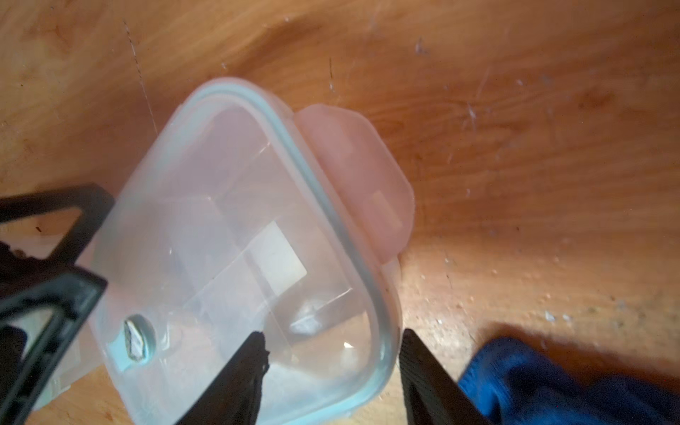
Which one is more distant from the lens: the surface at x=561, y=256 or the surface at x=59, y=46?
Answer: surface at x=59, y=46
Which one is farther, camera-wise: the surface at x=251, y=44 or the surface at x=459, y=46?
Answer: surface at x=251, y=44
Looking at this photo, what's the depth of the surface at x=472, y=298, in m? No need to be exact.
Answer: 0.13
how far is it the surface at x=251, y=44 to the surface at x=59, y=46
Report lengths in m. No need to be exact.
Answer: 0.27
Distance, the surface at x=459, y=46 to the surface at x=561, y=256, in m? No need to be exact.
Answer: 0.11
